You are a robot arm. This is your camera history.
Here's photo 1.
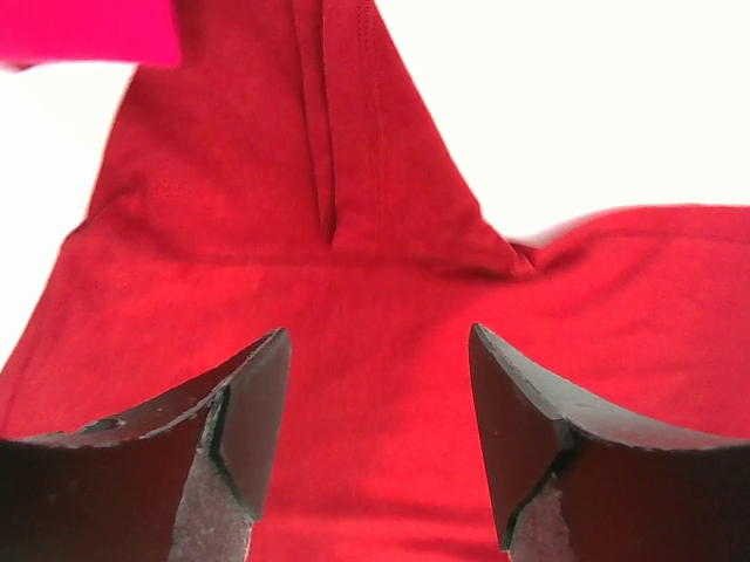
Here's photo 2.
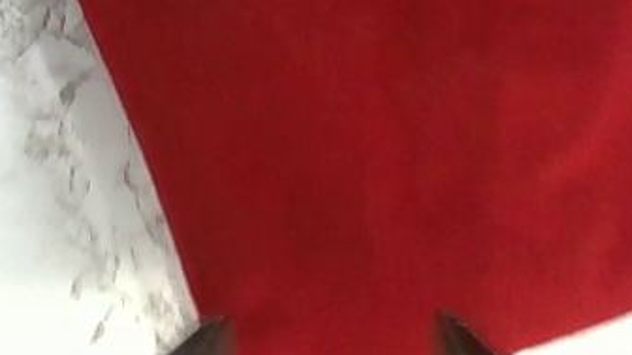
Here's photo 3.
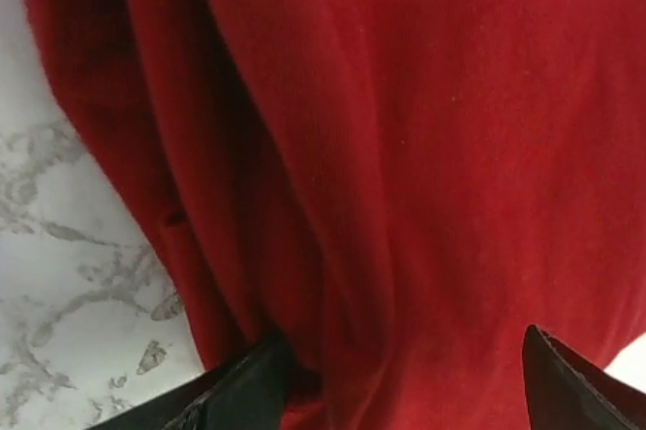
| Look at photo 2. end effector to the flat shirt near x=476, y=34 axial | 4.5 cm. |
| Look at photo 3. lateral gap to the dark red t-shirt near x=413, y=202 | Right by 0.3 cm. |
